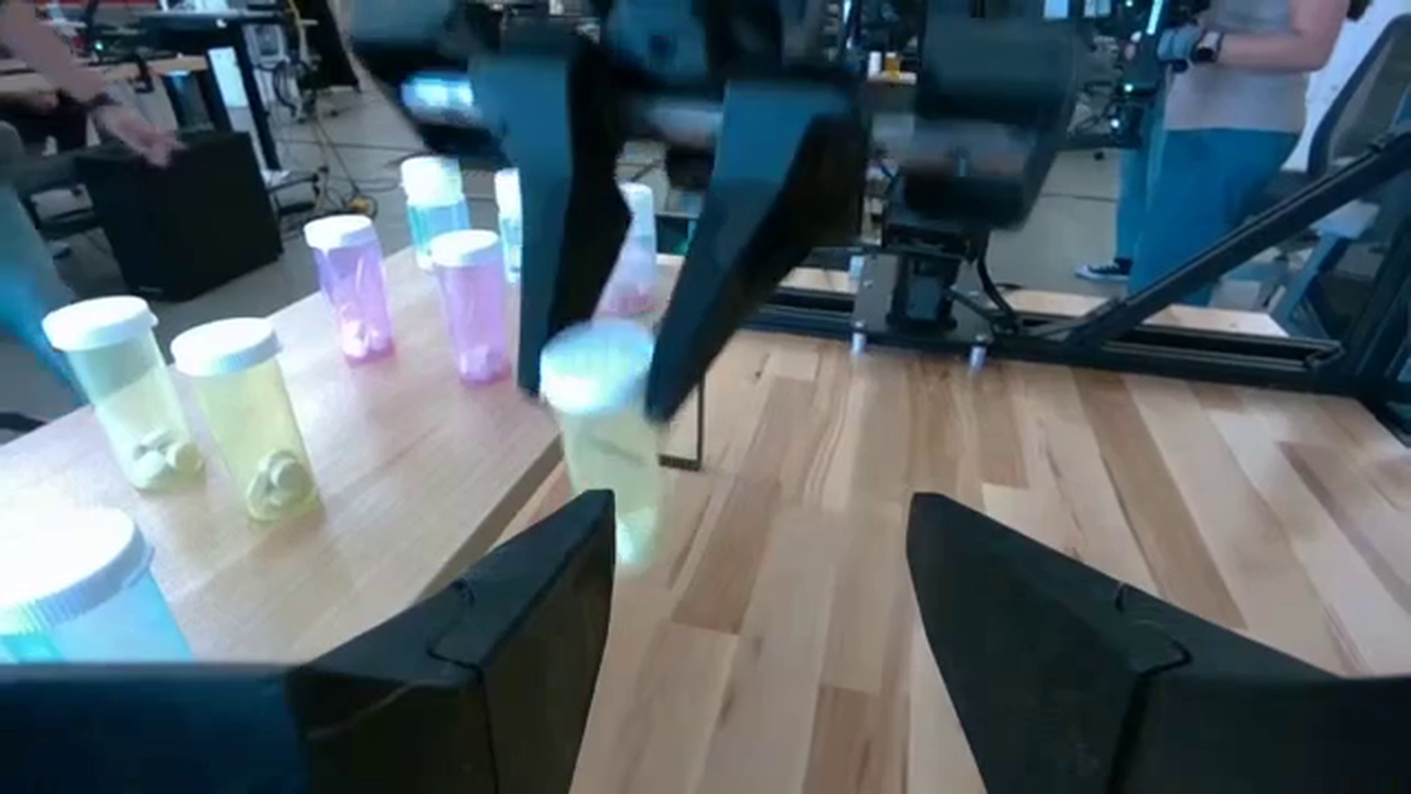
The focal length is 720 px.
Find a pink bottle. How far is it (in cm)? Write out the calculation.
Location: (468, 261)
Endpoints: (461, 232), (493, 381)
Apparent span = √((493 - 461)² + (381 - 232)²) = 152 px
Physical span ≈ 6.3 cm
Distance from the camera = focal length · physical span / apparent span = 720 · 6.3 / 152 = 29.8 cm
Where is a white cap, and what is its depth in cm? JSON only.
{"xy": [95, 323], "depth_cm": 21.7}
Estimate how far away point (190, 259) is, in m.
2.84
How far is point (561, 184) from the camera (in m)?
0.16
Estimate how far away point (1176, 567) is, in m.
0.42
